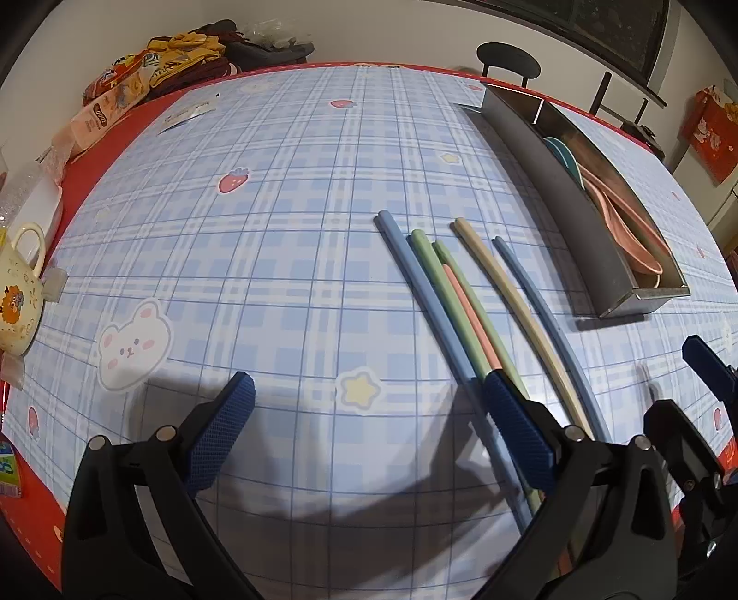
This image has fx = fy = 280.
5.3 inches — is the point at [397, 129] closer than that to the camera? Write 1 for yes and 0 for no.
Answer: 0
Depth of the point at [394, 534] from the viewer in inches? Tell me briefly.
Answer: The camera is separated from the point at [394, 534] by 3.4 inches.
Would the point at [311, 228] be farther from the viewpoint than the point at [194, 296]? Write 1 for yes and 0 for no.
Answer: 1
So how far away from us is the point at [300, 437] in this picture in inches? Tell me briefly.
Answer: The estimated depth of the point at [300, 437] from the camera is 4.2 inches.
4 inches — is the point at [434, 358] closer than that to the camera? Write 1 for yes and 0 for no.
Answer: 0
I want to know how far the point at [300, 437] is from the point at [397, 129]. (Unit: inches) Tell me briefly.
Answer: The point at [397, 129] lies at a distance from the point at [300, 437] of about 10.0 inches.
